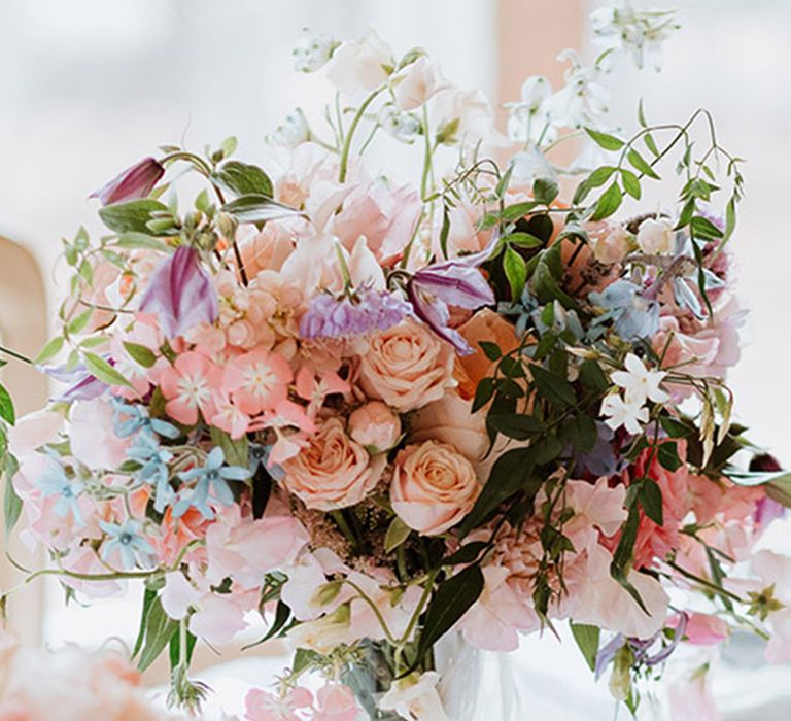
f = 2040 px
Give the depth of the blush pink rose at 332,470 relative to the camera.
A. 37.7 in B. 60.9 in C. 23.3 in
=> A
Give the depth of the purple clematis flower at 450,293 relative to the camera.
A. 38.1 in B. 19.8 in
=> A
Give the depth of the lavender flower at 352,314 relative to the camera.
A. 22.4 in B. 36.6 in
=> B
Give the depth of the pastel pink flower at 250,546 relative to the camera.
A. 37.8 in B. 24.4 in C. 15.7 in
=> A
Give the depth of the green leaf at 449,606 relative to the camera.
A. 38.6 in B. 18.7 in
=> A
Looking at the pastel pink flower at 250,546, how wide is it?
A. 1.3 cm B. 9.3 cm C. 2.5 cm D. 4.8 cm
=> D
